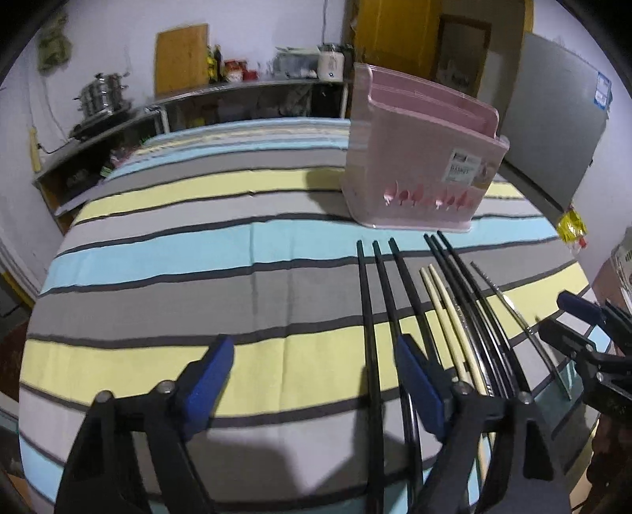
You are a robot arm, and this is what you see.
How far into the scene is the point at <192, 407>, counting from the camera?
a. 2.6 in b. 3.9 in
a
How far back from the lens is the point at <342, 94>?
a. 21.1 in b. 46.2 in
b
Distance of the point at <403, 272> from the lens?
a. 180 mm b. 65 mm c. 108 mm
a
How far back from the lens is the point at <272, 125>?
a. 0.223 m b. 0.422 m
b
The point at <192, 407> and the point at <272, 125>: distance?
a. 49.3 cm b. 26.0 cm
a
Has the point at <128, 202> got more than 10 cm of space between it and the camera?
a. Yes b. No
a
